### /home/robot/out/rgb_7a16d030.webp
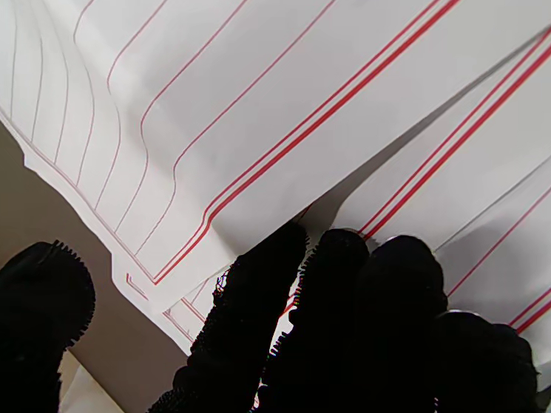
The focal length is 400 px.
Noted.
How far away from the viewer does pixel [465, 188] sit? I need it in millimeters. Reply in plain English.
Measured from the camera, pixel [465, 188] is 104 mm away.

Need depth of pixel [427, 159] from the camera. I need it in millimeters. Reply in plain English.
In this image, the depth of pixel [427, 159] is roughly 106 mm.

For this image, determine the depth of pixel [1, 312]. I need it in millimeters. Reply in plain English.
Pixel [1, 312] has a depth from the camera of 62 mm.

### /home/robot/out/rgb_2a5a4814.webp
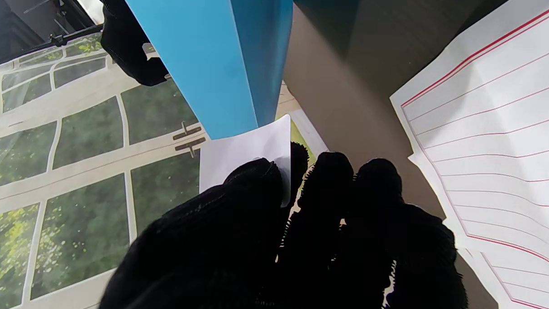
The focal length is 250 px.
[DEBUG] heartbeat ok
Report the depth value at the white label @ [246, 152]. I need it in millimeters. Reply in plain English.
The camera depth at the white label @ [246, 152] is 125 mm.

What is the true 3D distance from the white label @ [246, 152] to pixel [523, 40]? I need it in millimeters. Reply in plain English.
The segment joining the white label @ [246, 152] and pixel [523, 40] has a length of 159 mm.

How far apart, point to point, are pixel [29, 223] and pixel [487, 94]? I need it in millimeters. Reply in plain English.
The vector from pixel [29, 223] to pixel [487, 94] has a length of 669 mm.

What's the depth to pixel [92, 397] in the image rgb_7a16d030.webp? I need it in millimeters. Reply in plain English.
The estimated depth of pixel [92, 397] in the image rgb_7a16d030.webp from the camera is 337 mm.

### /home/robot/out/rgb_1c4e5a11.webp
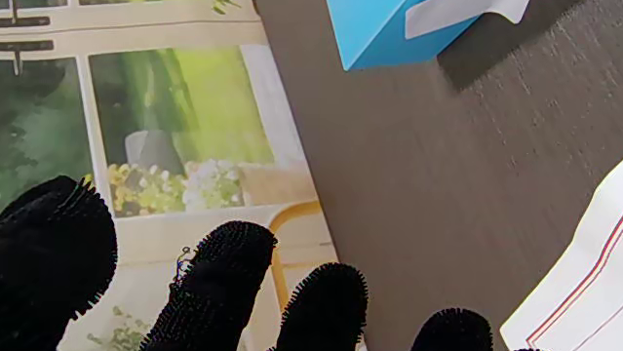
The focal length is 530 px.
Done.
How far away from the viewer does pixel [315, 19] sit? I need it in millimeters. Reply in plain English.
Measured from the camera, pixel [315, 19] is 490 mm away.

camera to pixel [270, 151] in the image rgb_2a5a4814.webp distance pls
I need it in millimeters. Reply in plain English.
In camera coordinates, pixel [270, 151] in the image rgb_2a5a4814.webp has a depth of 116 mm.

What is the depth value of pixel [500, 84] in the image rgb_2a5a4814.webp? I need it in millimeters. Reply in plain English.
The distance between the lens and pixel [500, 84] in the image rgb_2a5a4814.webp is 154 mm.

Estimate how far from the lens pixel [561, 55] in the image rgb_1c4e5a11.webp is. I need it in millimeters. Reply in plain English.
Seen from the camera, pixel [561, 55] in the image rgb_1c4e5a11.webp lies at a depth of 257 mm.

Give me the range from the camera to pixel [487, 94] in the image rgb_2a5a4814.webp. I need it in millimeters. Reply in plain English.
Measured from the camera, pixel [487, 94] in the image rgb_2a5a4814.webp is 164 mm away.

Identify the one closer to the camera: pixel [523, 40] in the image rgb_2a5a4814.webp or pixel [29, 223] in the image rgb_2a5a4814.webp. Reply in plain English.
Weighing pixel [523, 40] in the image rgb_2a5a4814.webp against pixel [29, 223] in the image rgb_2a5a4814.webp for camera distance, the nearer is pixel [523, 40] in the image rgb_2a5a4814.webp.

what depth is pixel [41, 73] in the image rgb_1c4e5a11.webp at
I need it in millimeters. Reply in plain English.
Pixel [41, 73] in the image rgb_1c4e5a11.webp is at a depth of 495 mm.

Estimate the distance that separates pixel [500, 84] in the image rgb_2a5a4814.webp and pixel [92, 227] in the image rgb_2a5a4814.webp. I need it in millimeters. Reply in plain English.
The 3D distance between pixel [500, 84] in the image rgb_2a5a4814.webp and pixel [92, 227] in the image rgb_2a5a4814.webp comes to 576 mm.

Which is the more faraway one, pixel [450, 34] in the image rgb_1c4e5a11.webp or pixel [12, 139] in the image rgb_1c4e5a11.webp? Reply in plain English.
As for pixel [450, 34] in the image rgb_1c4e5a11.webp and pixel [12, 139] in the image rgb_1c4e5a11.webp, the farther away is pixel [12, 139] in the image rgb_1c4e5a11.webp.

